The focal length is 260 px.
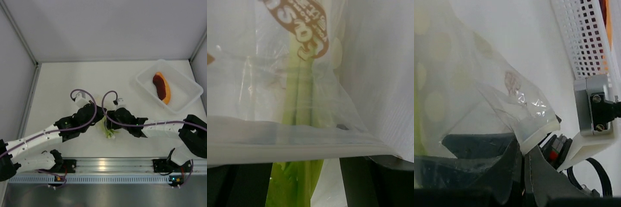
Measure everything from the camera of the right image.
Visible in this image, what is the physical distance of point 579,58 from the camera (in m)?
0.478

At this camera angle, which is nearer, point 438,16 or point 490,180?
point 490,180

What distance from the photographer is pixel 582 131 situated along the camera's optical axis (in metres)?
0.179

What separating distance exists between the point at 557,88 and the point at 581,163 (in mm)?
172

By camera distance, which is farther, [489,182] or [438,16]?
[438,16]

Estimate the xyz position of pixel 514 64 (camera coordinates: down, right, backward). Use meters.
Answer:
(-0.061, -0.005, -0.405)

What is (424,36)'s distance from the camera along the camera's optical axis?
30.6 centimetres

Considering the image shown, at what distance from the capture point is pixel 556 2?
1.498ft

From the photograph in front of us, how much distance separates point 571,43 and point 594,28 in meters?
0.065

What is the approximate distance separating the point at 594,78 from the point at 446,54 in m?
0.207

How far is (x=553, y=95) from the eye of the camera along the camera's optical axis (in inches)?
18.64

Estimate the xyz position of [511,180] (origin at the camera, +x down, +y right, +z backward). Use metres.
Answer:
(0.026, -0.002, -0.086)

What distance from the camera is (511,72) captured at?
0.393 meters

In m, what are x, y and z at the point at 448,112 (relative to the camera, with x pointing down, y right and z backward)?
(0.011, -0.081, -0.306)

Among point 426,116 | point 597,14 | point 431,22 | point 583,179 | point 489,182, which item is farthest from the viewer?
point 583,179

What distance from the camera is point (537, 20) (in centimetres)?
44.4

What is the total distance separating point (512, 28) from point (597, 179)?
0.393 m

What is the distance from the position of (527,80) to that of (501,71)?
5.8 cm

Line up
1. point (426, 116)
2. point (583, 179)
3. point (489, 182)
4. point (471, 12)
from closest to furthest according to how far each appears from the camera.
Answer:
point (489, 182), point (426, 116), point (471, 12), point (583, 179)

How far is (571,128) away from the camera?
0.511m

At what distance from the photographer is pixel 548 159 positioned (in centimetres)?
18.2

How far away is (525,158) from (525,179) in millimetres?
24

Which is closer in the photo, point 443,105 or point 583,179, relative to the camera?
point 443,105
